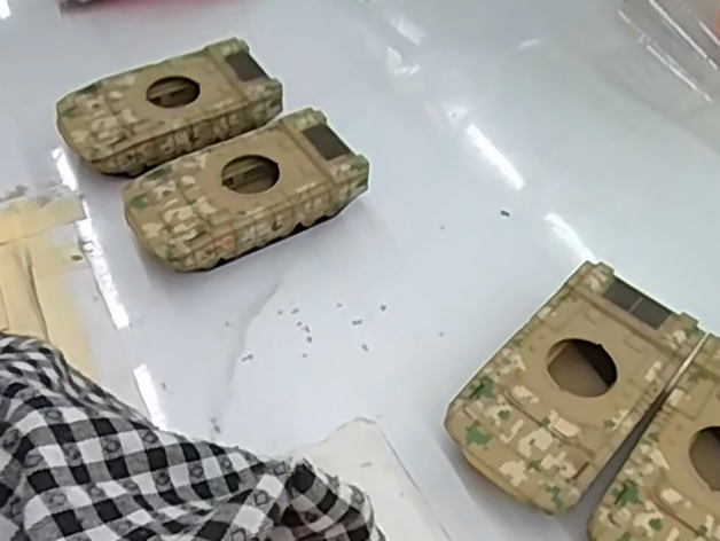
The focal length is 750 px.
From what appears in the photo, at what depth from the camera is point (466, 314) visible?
302 mm

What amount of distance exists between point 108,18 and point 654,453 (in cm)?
37.4

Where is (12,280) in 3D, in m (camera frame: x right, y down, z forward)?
(-0.142, 0.004, 0.305)

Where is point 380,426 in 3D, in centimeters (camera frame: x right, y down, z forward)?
(0.7, 5.7, 27.1)

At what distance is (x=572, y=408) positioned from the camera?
24.9cm

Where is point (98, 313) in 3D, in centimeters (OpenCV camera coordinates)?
(-10.5, 1.7, 29.9)

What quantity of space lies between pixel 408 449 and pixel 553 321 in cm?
7.0

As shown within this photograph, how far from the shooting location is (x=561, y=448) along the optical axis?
9.47 inches

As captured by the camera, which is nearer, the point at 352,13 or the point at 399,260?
the point at 399,260

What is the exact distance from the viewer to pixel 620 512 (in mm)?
229

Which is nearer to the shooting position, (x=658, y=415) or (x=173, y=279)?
(x=658, y=415)

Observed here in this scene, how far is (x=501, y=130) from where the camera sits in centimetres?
38.4

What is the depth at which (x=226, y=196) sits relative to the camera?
30.5 cm

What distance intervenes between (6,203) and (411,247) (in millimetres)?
180

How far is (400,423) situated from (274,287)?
0.256ft

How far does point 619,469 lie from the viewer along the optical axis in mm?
237

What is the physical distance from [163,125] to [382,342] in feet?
0.45

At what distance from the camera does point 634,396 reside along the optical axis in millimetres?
254

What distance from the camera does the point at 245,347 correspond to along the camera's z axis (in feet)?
0.94

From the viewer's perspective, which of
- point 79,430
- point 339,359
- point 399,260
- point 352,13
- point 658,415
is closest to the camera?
point 79,430

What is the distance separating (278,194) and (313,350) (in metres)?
0.07

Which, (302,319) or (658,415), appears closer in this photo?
(658,415)

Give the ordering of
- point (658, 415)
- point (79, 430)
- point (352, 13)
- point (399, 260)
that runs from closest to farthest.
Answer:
1. point (79, 430)
2. point (658, 415)
3. point (399, 260)
4. point (352, 13)
